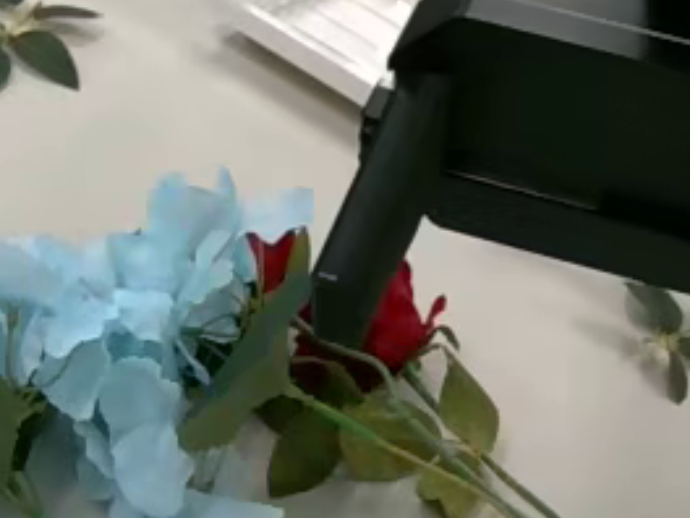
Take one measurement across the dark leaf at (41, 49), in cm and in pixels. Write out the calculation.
Physical size ≈ 4.8 cm
Edges: (21, 35), (78, 77)
Apparent size = √((78 − 21)² + (77 − 35)²) = 71 px
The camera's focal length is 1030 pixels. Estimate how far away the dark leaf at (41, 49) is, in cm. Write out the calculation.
Distance from the camera = focal length × physical size ÷ apparent size = 1030 × 4.8 ÷ 71 = 69.6 cm
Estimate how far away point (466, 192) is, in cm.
23.6
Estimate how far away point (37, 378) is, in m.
0.388
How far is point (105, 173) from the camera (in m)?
0.620
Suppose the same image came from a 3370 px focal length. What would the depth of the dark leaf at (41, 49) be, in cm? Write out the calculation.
Distance from the camera = focal length × physical size ÷ apparent size = 3370 × 4.8 ÷ 71 = 227.8 cm
